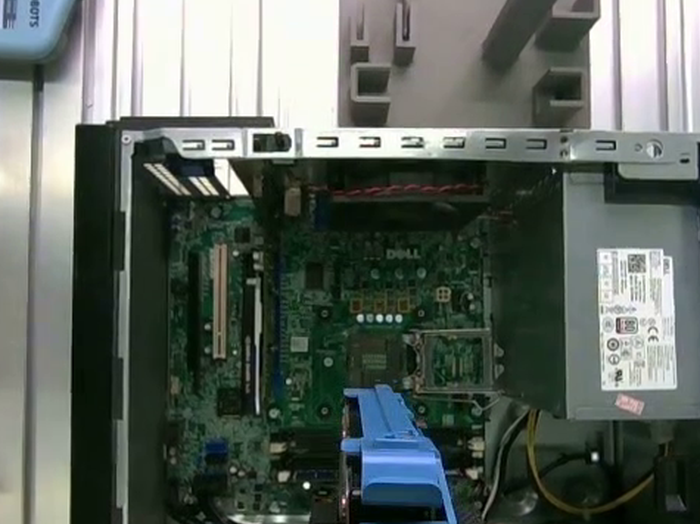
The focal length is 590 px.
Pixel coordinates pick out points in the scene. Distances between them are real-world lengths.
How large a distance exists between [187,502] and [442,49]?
408 millimetres

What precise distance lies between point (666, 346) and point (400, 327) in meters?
0.192

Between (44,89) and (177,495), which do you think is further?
(44,89)

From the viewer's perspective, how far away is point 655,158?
314 millimetres

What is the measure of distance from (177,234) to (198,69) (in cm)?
14.2

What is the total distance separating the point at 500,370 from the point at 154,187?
27.0 cm

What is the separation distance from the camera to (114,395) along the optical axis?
29.3 centimetres

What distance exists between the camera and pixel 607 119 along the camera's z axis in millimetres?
497

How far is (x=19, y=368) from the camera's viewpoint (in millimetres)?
459

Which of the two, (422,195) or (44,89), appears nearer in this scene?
(422,195)

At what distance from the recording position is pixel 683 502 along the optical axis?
1.011 feet

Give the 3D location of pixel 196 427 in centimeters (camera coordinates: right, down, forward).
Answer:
(-11.7, 12.6, 43.8)

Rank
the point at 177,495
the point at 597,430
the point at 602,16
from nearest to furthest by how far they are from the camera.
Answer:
1. the point at 177,495
2. the point at 597,430
3. the point at 602,16

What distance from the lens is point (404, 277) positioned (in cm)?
45.6

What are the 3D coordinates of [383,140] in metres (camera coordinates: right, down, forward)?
(0.018, -0.062, 0.308)

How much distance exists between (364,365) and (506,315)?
0.112m

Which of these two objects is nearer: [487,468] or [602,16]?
[487,468]

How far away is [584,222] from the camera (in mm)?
322

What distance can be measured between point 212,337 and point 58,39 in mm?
259

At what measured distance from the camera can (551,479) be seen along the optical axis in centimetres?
45.1

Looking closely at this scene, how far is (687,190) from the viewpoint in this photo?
320 mm

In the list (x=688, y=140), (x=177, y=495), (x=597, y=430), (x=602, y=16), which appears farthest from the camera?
(x=602, y=16)

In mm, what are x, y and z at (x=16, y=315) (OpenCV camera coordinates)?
(-266, 43, 464)
